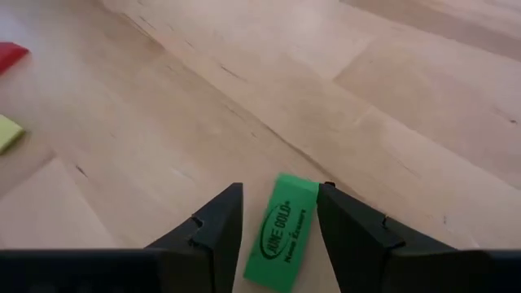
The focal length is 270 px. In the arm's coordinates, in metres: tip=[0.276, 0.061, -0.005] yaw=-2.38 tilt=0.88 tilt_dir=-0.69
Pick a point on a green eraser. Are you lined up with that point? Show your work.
Green eraser: at (282, 229)
Going straight down, the gripper lands at: (285, 197)
Offset right in the image ~ -0.002 m
Offset up in the image ~ -0.013 m
Image right, in the arm's axes = (cos(yaw), sin(yaw)) = (cos(-2.38), sin(-2.38)) = (-0.724, -0.690)
Image up, in the arm's axes = (-sin(yaw), cos(yaw)) = (0.690, -0.724)
Move = offset right * image right + offset up * image up = -0.002 * (-0.724, -0.690) + (-0.013) * (0.690, -0.724) = (-0.008, 0.011) m
Goal = tip + move = (0.276, 0.061) + (-0.008, 0.011) = (0.268, 0.072) m
Length of the move = sqrt((-0.008)**2 + 0.011**2) = 0.014 m
Lined up (within 0.02 m)? 0.014 < 0.02, so yes
